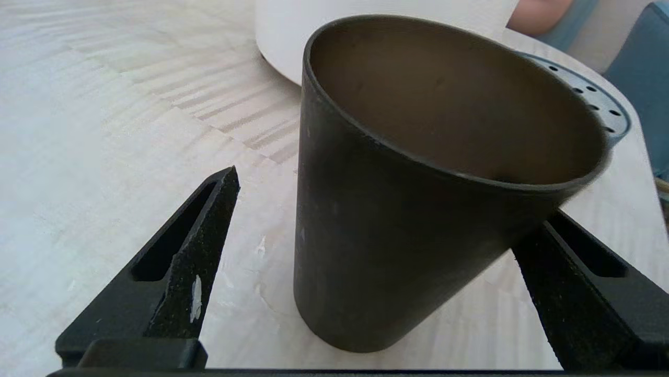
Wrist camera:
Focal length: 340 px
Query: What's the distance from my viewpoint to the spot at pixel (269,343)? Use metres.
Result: 0.150 metres
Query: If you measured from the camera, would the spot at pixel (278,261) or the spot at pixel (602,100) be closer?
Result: the spot at pixel (278,261)
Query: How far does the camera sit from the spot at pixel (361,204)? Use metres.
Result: 0.082 metres
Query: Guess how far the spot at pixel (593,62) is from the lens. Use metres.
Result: 1.040 metres
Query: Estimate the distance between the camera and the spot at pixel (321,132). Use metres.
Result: 0.094 metres
